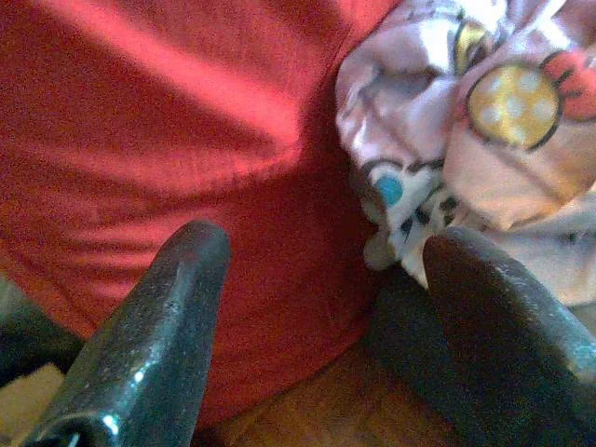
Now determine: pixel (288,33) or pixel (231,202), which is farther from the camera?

pixel (231,202)

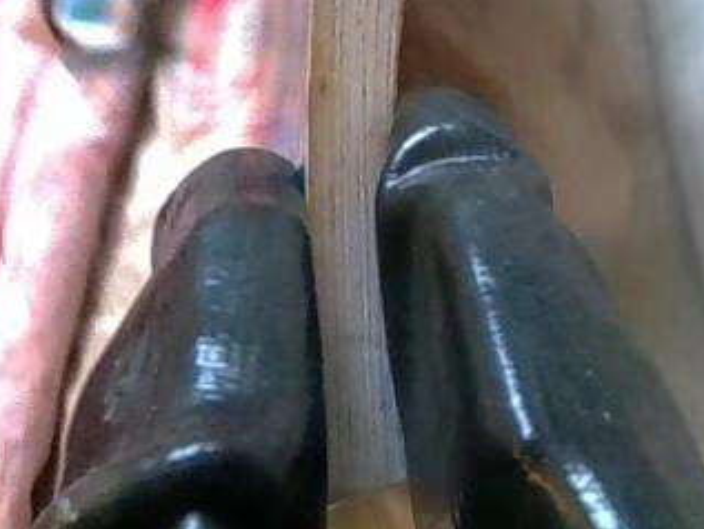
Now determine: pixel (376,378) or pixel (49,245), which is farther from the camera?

pixel (49,245)

